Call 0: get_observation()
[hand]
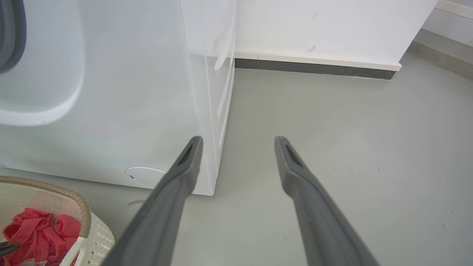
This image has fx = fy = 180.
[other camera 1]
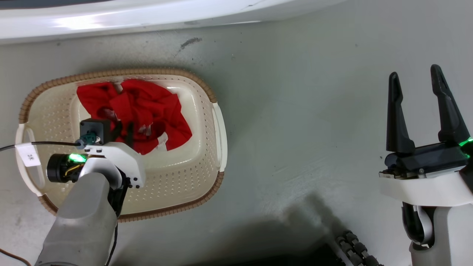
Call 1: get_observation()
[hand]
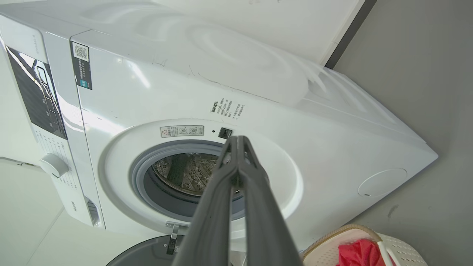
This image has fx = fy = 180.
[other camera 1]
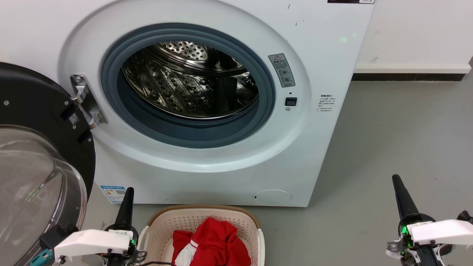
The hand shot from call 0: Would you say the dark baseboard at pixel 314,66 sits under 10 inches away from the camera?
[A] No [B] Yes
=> [A]
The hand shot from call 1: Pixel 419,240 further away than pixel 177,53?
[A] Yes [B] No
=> [A]
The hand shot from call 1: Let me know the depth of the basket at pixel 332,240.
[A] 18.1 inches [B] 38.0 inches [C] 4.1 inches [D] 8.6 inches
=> [A]
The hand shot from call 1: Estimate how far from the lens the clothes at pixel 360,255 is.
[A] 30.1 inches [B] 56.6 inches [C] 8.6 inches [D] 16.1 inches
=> [D]
